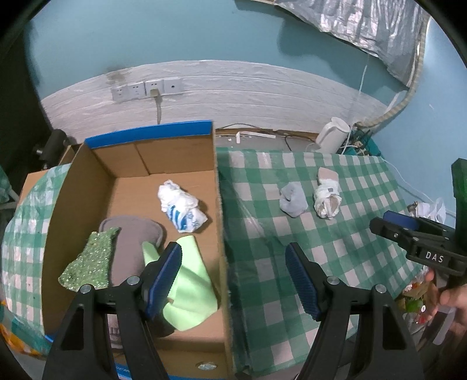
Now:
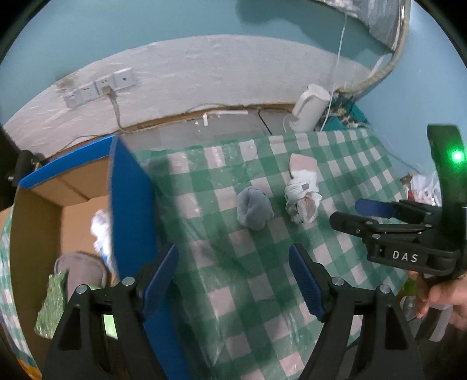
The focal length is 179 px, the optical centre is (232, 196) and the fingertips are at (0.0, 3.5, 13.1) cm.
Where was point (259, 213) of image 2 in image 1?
[299, 201]
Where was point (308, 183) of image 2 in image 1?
[332, 187]
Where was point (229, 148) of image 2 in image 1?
[274, 155]
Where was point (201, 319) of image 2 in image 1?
[247, 282]
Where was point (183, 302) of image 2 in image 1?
[235, 264]
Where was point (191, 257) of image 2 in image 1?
[244, 230]
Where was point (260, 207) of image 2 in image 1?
[300, 197]
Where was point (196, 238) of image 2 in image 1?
[249, 216]
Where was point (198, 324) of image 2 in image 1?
[244, 286]
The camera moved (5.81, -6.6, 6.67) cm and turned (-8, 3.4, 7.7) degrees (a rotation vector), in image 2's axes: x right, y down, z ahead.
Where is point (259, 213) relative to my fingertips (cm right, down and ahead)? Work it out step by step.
In image 1: (299, 201)
Lens distortion: small
Without the rotation = (299, 201) rotated by (8, -3.4, -7.7) degrees = (286, 168)
Shift in y = 168 - 213 = -45 px
Pixels from centre = 168 - 196 = -28 px
Depth = (focal length * move down - pixels from centre * move ahead) / shift = (179 * (-6.6) - (-28) * 6.67) / (-45) = (-1181.4 - (-186.76)) / (-45) = -994.64 / (-45) = 22.1 cm
Right of the camera = (x - centre x) * depth / focal length = (259 - 232) * 22.1 / 179 = 3.3 cm
Down from the camera = (y - centre y) * depth / focal length = (213 - 196) * 22.1 / 179 = 2.1 cm
From the fingertips = (right, down, depth) - fingertips = (3.3, 2.1, 22.1) - (0.0, 3.5, 13.1) = (3.3, -1.4, 9.0) cm
Is that point where the fingertips would close? no
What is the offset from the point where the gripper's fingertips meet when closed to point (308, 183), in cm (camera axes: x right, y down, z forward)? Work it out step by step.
In image 1: (332, 187)
Lens distortion: too large to triangulate
Estimated depth: about 25.3 cm
Right of the camera: about 11.5 cm
Down from the camera: about -2.1 cm
From the fingertips = (right, down, depth) - fingertips = (11.5, -2.1, 25.3) - (0.0, 3.5, 13.1) = (11.5, -5.6, 12.2) cm
Is that point where the fingertips would close? no
